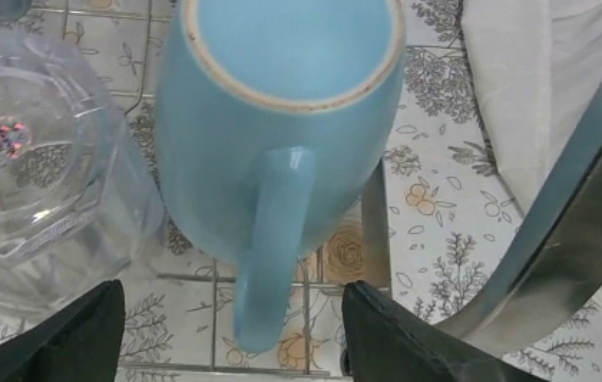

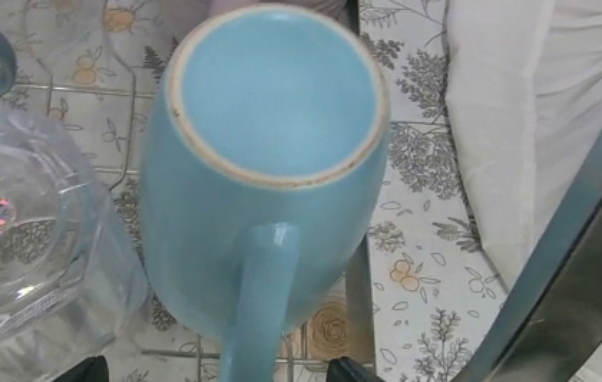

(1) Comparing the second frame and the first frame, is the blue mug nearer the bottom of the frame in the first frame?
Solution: No.
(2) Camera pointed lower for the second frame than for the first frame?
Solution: No.
